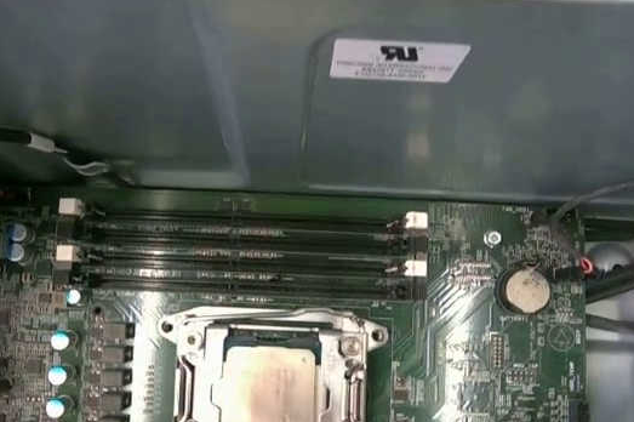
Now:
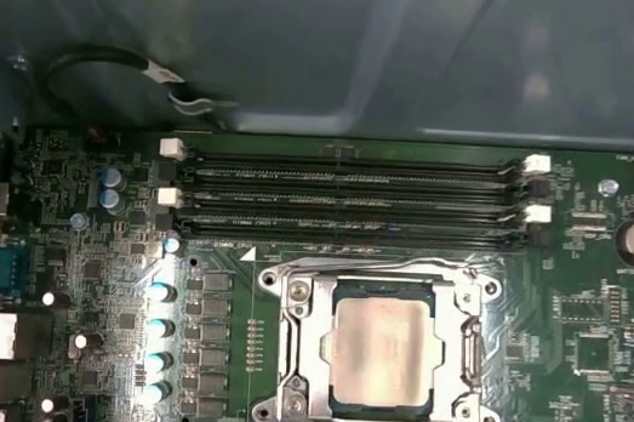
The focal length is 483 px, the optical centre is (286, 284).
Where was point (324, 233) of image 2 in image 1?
[220, 283]
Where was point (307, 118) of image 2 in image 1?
[204, 174]
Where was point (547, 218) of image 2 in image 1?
[424, 272]
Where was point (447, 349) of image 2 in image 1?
[332, 395]
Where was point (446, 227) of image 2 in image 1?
[337, 277]
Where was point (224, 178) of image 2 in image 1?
[127, 232]
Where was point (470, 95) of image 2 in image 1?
[340, 162]
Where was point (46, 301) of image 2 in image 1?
out of view
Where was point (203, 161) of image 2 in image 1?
[105, 216]
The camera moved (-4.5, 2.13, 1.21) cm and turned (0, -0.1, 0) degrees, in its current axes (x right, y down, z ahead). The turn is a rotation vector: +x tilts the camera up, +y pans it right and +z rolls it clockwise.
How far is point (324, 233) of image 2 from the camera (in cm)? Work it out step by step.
In image 1: (220, 283)
Lens distortion: small
With the camera's turn undone = (220, 283) rotated by (0, 0.1, 0) degrees = (221, 283)
Shift in x = 221 - 324 = -103 px
Pixels from centre = 221 - 286 = -65 px
Depth = (focal length * move right - pixels from centre * move ahead) / shift = (483 * (-4.5) - (-65) * 1.21) / (-103) = (-2173.5 - (-78.65)) / (-103) = -2094.85 / (-103) = 20.3 cm
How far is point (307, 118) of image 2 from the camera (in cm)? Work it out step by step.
In image 1: (204, 174)
Lens distortion: small
With the camera's turn undone = (204, 174) rotated by (0, 0.1, 0) degrees = (205, 174)
Shift in x = 205 - 307 = -102 px
Pixels from centre = 205 - 286 = -81 px
Depth = (focal length * move right - pixels from centre * move ahead) / shift = (483 * (-4.5) - (-81) * 1.21) / (-102) = (-2173.5 - (-98.01)) / (-102) = -2075.49 / (-102) = 20.3 cm
